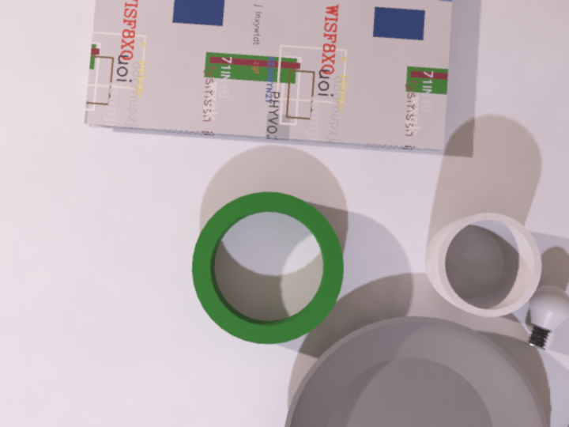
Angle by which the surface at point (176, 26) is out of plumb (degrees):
90°
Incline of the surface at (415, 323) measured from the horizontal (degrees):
50°
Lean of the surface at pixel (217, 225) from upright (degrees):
90°
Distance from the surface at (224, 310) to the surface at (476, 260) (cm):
17.6 cm
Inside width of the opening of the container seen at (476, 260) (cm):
5.5 cm
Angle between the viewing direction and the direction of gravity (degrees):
3°
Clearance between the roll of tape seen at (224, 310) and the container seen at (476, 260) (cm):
5.6 cm
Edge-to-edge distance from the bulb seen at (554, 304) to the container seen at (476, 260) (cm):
1.6 cm
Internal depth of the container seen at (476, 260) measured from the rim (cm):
4.2 cm
